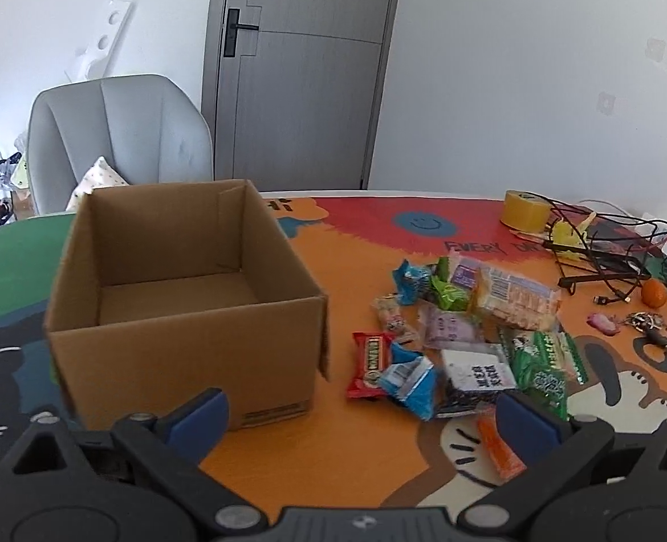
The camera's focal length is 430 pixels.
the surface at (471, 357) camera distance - 30.3 cm
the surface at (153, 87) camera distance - 88.8 cm
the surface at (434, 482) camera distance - 23.2 cm
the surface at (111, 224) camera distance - 33.7 cm
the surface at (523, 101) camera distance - 107.2 cm
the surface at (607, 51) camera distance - 75.6 cm
